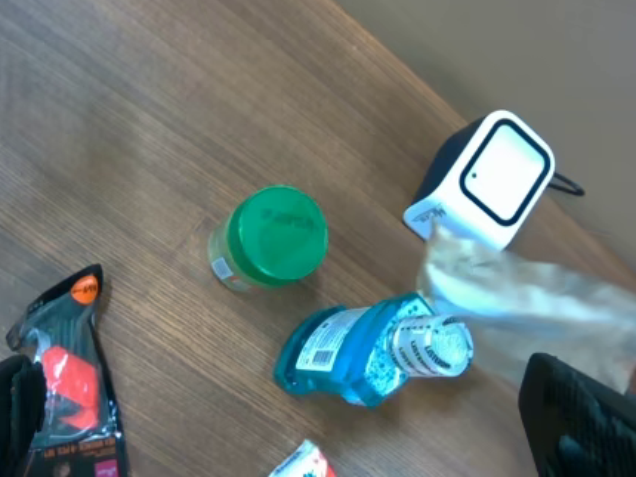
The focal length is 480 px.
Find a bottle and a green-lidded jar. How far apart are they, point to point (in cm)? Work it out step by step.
Bottle: pixel (355, 352), depth ≈ 27.9 cm
Green-lidded jar: pixel (269, 239), depth ≈ 31.8 cm
Gap across the image ≈ 8.1 cm
Depth gap = 31.8 − 27.9 = 3.9 cm
Total distance = √(gap across the image² + depth gap²) = √(8.1² + 3.9²) = 9.0 cm
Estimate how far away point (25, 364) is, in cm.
9.2
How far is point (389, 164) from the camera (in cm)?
48.6
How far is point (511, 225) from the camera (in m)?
0.438
